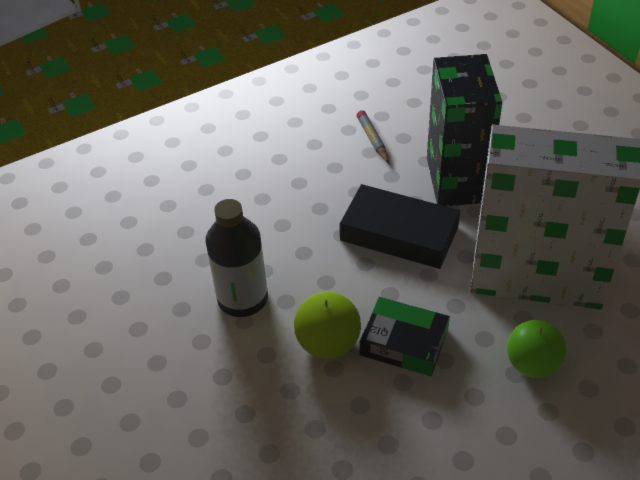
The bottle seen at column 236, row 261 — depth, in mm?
995 millimetres

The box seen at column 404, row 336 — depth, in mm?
1007 millimetres

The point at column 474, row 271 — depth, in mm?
1049 millimetres

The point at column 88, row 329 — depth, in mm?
1066 millimetres

